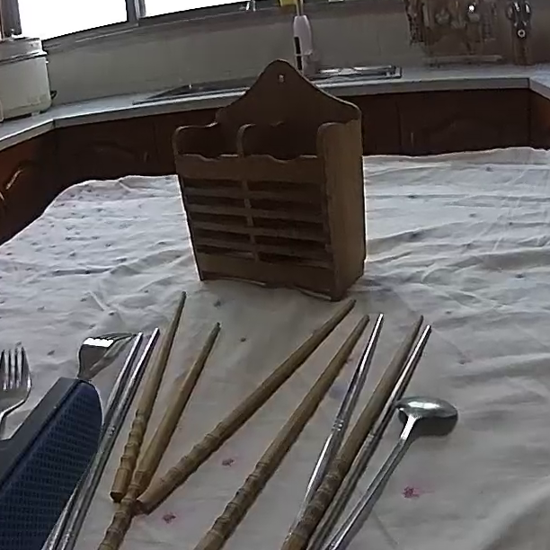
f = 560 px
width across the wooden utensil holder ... 6.3 inches
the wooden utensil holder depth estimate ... 17.3 inches
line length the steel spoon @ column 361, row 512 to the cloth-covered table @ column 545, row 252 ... 12.5 inches
